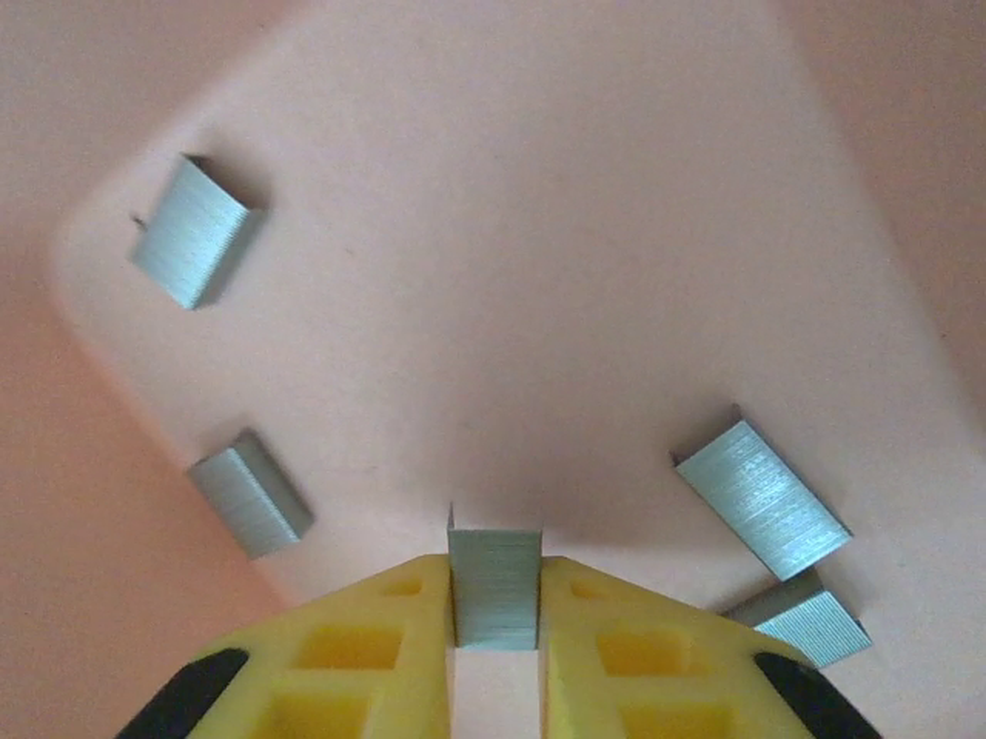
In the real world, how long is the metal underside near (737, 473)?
about 24 millimeters

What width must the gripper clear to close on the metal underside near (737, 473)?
about 12 millimeters

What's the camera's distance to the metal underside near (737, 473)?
about 88 millimeters

